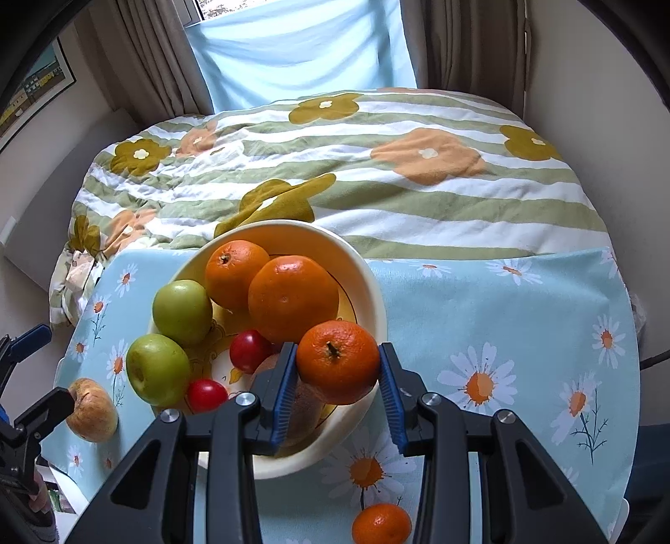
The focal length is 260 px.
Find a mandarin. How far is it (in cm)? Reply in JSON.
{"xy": [294, 295], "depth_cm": 15.0}
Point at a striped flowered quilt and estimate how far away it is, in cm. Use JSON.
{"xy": [405, 173], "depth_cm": 51.1}
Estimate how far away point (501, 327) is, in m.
0.166
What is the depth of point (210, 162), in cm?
74.3
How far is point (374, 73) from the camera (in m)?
0.959
